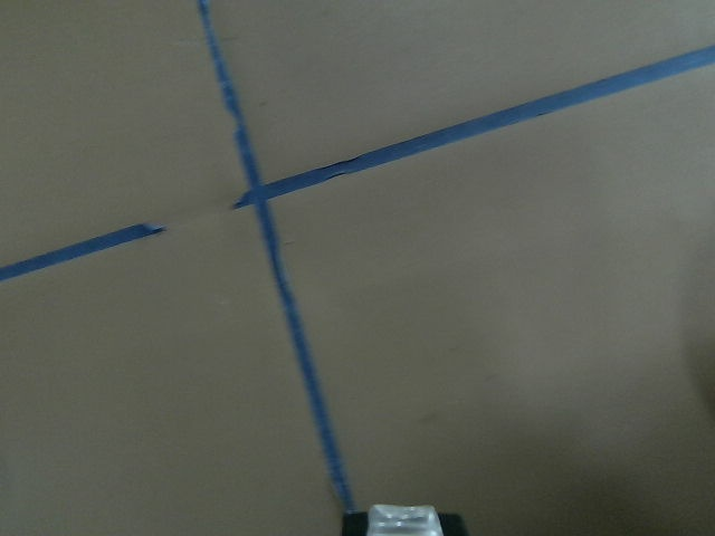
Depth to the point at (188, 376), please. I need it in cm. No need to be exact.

36 centimeters.

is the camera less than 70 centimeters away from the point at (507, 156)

Yes.

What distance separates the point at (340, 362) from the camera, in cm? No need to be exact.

34 centimeters.

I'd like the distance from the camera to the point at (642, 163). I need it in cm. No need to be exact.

31 centimeters.

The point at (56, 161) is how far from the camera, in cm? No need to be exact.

37 centimeters.

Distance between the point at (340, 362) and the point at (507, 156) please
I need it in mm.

169 millimeters.

